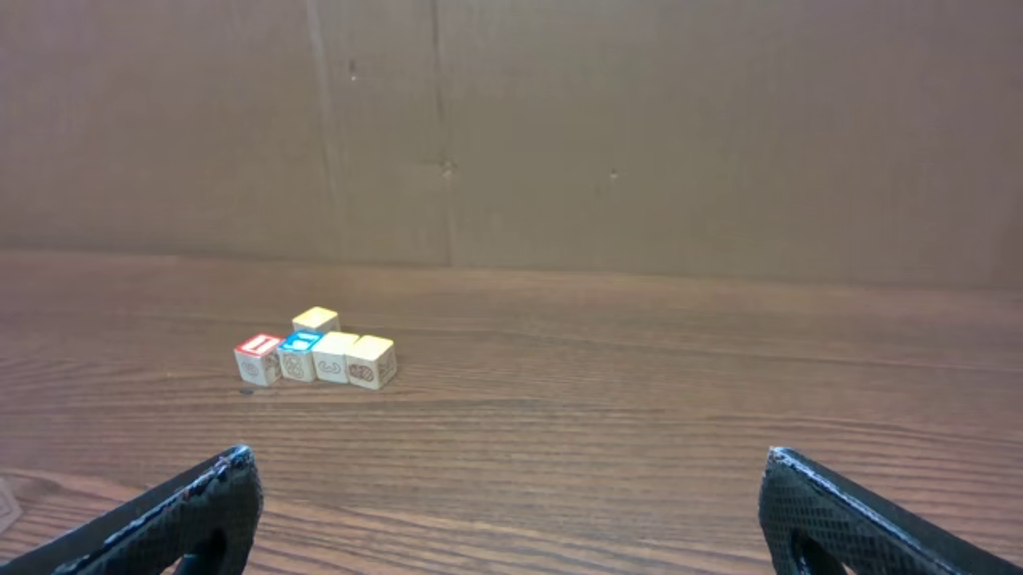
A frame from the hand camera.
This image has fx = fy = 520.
Please work out how wide the white ice-cream block at [371, 358] is. No need to be exact. Spell it out.
Answer:
four centimetres
How far back from the lens is the pale cube at [317, 320]? No need to be exact. Spell it out.
Answer:
forty-seven centimetres
